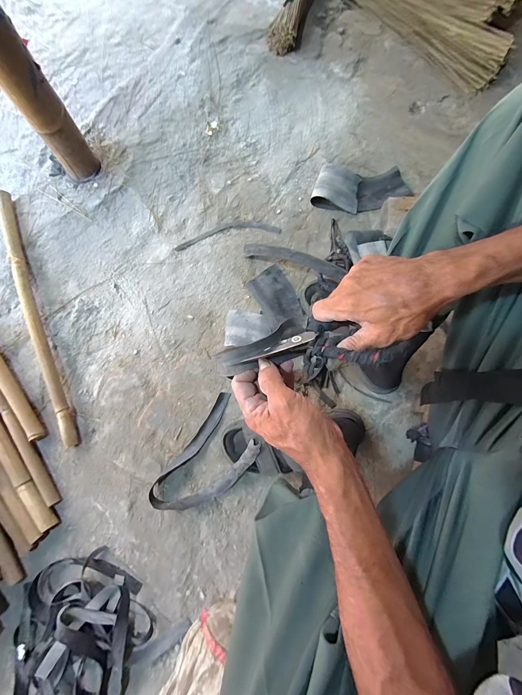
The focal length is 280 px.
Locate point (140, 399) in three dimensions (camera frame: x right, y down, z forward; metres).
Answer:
(-0.275, 0.120, 0.648)

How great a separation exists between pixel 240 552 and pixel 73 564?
0.35 metres

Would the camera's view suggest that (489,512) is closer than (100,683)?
Yes

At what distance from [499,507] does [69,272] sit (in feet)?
3.01

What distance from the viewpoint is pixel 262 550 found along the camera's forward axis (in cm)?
36.3

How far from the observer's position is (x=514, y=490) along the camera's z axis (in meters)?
0.29

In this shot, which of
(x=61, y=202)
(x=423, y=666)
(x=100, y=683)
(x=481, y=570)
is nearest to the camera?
(x=423, y=666)

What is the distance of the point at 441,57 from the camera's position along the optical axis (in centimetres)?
80.6

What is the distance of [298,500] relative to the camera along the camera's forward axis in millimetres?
412

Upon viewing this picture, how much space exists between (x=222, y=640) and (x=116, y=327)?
0.66 meters

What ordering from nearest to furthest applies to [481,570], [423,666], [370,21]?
[423,666] < [481,570] < [370,21]

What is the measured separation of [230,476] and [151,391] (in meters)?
0.26

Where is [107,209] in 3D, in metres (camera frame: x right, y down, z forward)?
(-0.400, -0.360, 0.741)

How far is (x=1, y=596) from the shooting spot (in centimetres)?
59.0

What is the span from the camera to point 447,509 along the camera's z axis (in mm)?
327

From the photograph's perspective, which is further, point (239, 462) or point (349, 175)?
point (349, 175)

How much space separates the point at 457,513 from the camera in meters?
0.32

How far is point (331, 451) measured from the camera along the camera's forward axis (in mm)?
267

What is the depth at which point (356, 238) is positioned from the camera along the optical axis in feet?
2.24

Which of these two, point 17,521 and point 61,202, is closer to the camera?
point 17,521

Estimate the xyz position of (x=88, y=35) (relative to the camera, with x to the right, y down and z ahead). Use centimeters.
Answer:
(-79.9, -144.2, 131.2)

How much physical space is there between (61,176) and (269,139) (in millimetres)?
567

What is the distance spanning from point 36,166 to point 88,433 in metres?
1.17
